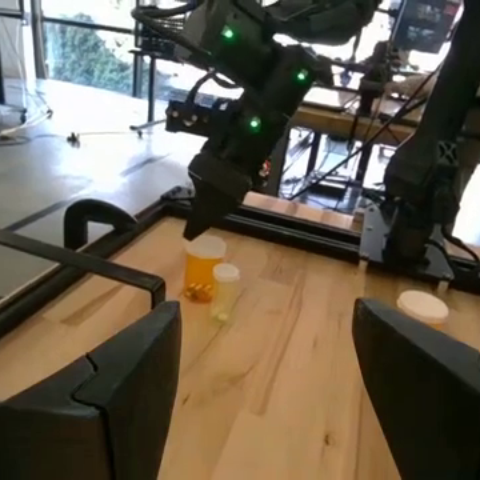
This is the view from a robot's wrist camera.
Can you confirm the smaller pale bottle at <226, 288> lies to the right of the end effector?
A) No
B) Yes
A
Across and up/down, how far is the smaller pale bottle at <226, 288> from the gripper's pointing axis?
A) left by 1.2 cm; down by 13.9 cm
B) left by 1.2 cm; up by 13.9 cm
A
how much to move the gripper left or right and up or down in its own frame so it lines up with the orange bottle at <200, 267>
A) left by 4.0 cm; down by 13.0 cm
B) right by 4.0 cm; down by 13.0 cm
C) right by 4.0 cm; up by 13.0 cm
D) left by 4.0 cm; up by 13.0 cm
A
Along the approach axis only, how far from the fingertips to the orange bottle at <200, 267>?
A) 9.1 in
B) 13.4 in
B
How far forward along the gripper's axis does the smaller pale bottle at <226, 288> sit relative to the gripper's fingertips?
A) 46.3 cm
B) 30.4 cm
B
